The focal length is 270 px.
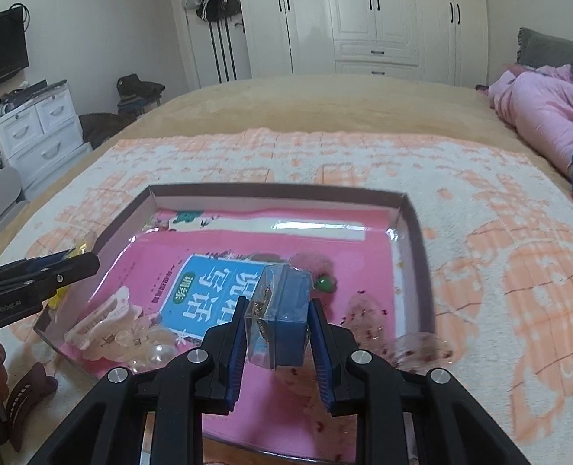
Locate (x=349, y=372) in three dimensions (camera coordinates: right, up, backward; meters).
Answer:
(0.019, -0.042, -0.070)

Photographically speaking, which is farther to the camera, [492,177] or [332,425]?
[492,177]

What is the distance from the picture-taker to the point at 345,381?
0.07m

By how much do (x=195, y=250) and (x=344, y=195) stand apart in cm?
15.7

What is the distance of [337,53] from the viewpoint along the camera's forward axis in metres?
1.99

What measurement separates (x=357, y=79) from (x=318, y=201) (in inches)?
46.36

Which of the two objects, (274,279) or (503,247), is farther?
(503,247)

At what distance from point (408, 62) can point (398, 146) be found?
226.0 cm

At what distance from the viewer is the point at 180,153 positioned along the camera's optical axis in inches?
18.38

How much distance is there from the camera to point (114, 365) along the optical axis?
0.514 feet

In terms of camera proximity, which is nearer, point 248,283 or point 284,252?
point 248,283

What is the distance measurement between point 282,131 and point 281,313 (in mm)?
472

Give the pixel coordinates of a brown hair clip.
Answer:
(28, 393)

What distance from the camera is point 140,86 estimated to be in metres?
1.76

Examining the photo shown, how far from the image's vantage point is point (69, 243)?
0.28 metres

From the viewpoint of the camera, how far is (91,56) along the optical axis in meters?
1.32

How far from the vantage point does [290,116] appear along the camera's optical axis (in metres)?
0.60

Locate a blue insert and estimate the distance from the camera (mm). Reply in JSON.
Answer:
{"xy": [281, 315], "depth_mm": 99}

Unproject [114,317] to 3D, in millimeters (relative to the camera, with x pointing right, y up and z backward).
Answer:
(-132, -65, -166)
